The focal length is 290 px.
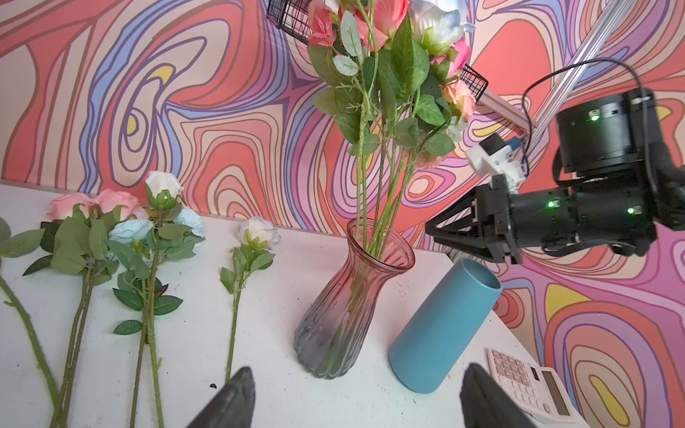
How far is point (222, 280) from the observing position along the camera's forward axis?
50.2 centimetres

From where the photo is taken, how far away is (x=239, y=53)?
54.3cm

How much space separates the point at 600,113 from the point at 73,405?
0.57 m

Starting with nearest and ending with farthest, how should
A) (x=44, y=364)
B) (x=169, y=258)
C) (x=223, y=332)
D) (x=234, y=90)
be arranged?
(x=44, y=364) → (x=223, y=332) → (x=169, y=258) → (x=234, y=90)

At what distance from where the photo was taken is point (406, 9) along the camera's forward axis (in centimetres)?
34.2

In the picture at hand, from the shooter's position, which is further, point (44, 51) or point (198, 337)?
point (44, 51)

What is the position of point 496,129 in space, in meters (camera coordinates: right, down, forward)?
(0.437, -0.224, 0.810)

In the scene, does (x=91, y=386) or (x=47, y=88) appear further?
(x=47, y=88)

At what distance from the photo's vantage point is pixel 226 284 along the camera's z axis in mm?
497

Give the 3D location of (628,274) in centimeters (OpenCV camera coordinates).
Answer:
(62.8, 12.5, 60.8)

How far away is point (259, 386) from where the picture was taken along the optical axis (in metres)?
0.39

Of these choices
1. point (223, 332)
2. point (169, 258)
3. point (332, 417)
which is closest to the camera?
point (332, 417)

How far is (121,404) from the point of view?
316 millimetres

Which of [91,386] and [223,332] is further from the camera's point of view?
[223,332]

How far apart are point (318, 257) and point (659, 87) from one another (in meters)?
0.84

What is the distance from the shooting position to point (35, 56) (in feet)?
1.49

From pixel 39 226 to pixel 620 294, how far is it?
108.6cm

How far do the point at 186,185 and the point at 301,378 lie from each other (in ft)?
1.43

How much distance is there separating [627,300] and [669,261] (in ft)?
0.34

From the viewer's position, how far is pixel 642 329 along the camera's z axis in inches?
22.60

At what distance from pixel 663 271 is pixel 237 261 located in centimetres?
83.9

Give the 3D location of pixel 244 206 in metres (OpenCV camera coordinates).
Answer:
(-0.227, -0.016, 0.692)

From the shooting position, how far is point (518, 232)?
0.31 m
